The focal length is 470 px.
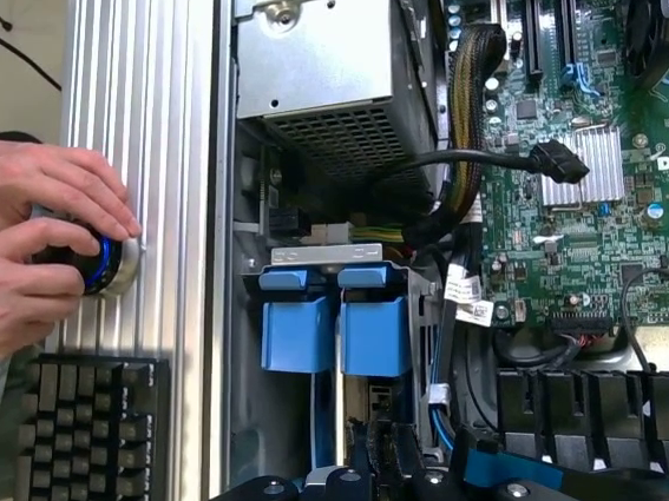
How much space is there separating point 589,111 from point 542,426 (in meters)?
0.194

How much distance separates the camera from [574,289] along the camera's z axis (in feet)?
0.890

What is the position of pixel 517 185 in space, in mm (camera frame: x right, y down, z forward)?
(115, -41, 290)

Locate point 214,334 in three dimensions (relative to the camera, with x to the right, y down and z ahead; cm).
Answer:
(-4.4, 3.1, 17.1)

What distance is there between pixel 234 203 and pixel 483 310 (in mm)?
133

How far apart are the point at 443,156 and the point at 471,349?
133 mm

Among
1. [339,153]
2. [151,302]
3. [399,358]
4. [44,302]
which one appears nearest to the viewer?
[399,358]

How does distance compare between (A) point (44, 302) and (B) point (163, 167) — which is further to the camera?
(B) point (163, 167)

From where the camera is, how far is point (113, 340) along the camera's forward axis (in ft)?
1.296

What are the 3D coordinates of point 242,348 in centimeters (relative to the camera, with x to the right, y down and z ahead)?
(-3.7, 3.9, 18.6)

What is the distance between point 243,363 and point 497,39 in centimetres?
19.8

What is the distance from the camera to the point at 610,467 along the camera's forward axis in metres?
0.185

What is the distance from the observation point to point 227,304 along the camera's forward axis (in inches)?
6.88

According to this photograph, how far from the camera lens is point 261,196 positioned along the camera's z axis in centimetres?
20.2

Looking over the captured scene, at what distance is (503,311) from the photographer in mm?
282

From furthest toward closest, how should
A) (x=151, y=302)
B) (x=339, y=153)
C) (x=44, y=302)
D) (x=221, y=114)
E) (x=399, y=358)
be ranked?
(x=151, y=302) > (x=44, y=302) > (x=339, y=153) > (x=221, y=114) > (x=399, y=358)

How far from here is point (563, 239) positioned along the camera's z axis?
27.7 cm

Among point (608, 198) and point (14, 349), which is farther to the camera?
point (14, 349)

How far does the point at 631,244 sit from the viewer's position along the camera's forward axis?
0.870ft

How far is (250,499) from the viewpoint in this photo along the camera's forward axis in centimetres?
10.1

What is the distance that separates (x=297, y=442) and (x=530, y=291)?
6.39 inches

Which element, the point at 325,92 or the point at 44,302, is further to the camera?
the point at 44,302

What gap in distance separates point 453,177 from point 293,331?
11.4 centimetres
